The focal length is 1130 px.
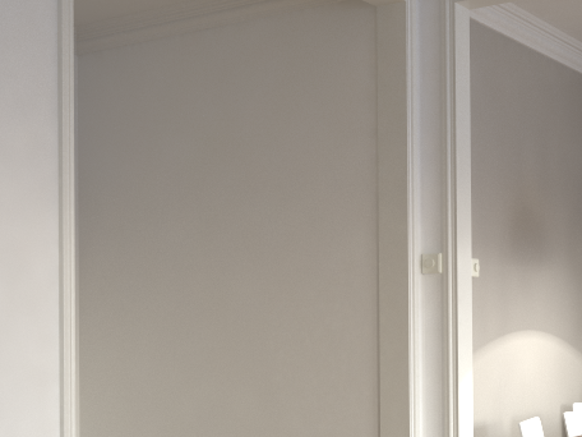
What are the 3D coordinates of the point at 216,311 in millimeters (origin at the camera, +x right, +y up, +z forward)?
(-362, -448, 5454)

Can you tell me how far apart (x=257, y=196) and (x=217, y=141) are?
14.5 inches

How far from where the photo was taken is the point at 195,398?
5.48 metres

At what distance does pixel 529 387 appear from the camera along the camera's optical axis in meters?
5.89

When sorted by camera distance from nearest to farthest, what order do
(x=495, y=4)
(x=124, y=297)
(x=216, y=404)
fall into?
(x=495, y=4), (x=216, y=404), (x=124, y=297)

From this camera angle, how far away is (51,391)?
3.11 m

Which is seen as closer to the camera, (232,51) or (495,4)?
(495,4)

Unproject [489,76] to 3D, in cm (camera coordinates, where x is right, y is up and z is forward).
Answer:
(97, 69, 566)

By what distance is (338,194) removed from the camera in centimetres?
511

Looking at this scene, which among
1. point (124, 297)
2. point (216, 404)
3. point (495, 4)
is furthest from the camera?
point (124, 297)

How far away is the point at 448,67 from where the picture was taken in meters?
5.00

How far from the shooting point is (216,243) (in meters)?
5.48

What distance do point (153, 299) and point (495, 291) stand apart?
1.70 meters

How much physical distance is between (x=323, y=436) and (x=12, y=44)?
103 inches

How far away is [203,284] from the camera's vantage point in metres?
5.51

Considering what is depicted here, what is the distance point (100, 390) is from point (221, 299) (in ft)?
3.04

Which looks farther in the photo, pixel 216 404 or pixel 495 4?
pixel 216 404

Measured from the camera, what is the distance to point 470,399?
4.95m

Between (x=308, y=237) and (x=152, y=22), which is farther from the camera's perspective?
(x=152, y=22)

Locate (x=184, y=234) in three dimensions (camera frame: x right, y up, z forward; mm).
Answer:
(-528, -80, 5600)

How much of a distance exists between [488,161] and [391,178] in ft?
2.74

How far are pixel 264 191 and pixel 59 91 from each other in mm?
2208

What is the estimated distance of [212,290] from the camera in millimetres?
5476
